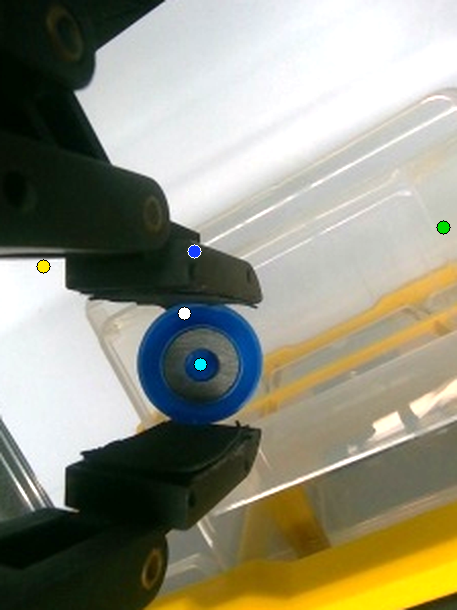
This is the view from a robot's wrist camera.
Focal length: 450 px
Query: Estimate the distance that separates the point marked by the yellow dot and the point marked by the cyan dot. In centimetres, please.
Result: 40.4
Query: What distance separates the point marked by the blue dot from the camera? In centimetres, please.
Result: 7.7
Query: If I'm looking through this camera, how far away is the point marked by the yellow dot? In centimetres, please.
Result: 45.0
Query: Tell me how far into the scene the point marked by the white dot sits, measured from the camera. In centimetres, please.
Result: 9.3
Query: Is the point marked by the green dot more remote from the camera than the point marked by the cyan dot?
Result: Yes
